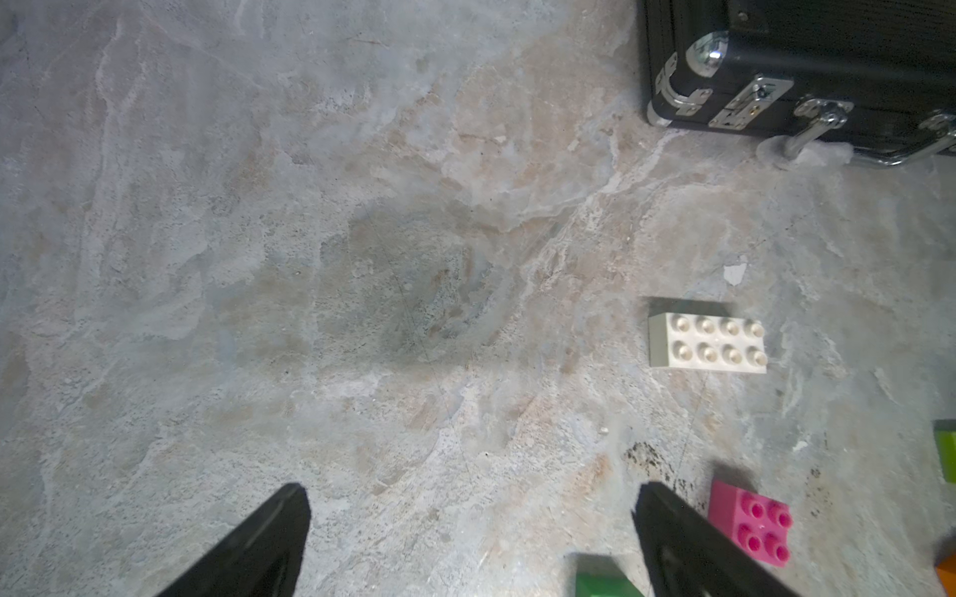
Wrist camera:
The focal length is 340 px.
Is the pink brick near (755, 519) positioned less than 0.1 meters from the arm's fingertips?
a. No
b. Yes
a
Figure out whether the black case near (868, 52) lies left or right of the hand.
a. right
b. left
a
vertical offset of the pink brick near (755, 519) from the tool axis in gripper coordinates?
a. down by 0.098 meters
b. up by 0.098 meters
a
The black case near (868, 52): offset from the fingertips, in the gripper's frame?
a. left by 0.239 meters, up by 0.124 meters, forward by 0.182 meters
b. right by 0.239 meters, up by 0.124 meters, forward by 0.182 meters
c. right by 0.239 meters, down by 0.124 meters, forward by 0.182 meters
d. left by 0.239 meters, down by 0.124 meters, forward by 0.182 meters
b
